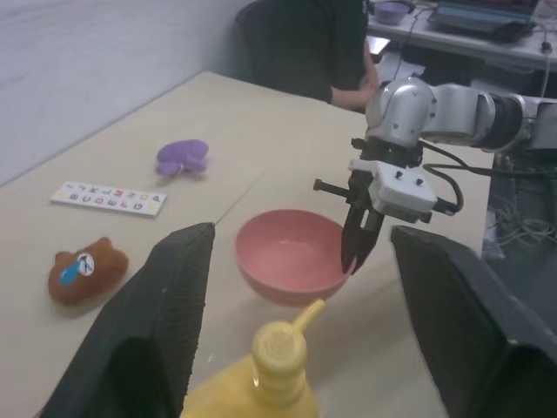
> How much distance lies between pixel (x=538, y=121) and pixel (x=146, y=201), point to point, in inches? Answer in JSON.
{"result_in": 21}
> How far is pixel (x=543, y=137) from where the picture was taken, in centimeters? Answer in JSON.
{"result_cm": 35}
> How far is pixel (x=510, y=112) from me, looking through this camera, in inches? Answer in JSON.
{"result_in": 14}
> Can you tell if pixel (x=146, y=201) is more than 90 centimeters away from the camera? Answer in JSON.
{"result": false}
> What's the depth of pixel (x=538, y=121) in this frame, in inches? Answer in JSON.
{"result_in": 14}
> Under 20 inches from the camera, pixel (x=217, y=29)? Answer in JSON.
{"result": false}
